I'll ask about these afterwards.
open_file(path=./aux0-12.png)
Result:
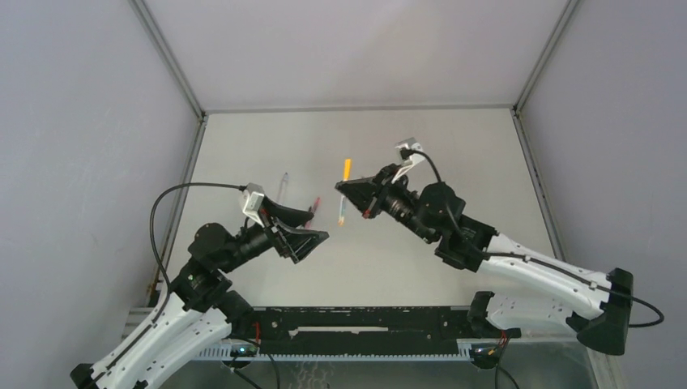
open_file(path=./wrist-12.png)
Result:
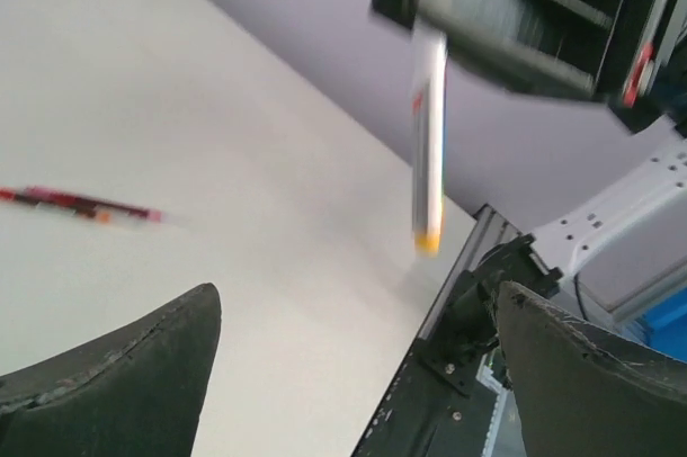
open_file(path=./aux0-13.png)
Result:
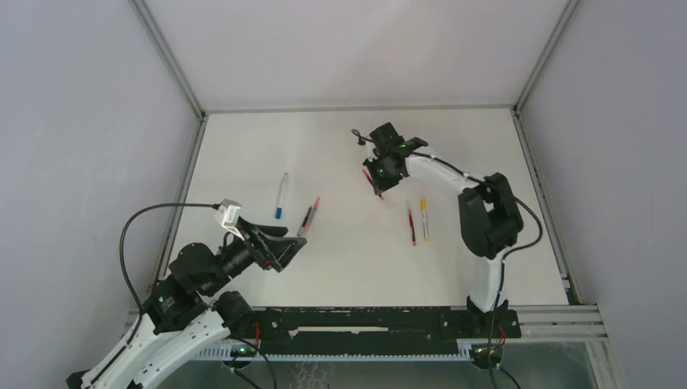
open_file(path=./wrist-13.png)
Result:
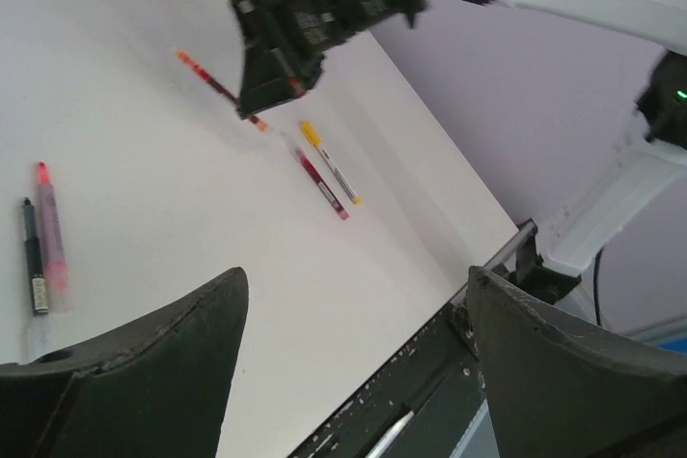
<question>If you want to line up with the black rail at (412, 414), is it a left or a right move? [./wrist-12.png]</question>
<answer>Should be right.</answer>
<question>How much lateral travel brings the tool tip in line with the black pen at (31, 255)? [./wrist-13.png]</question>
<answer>Probably 25.5 cm to the left.</answer>
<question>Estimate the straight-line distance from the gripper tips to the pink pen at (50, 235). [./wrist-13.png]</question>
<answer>About 31.0 cm.</answer>
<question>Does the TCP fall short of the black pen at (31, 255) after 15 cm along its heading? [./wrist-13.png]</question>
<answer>No.</answer>
